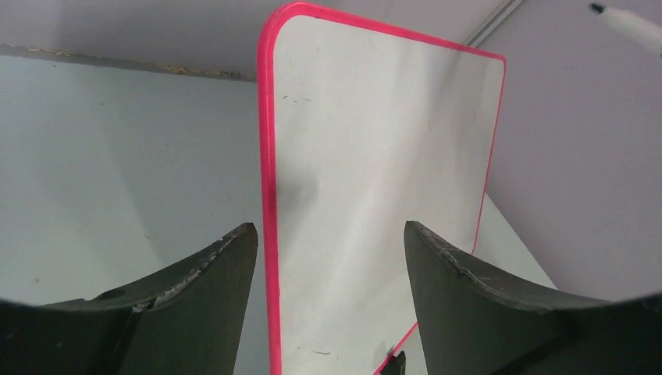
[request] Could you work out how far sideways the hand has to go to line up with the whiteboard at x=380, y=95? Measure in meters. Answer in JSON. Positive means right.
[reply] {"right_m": 0.033}
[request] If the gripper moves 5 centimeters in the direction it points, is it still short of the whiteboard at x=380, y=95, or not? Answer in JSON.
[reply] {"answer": true}
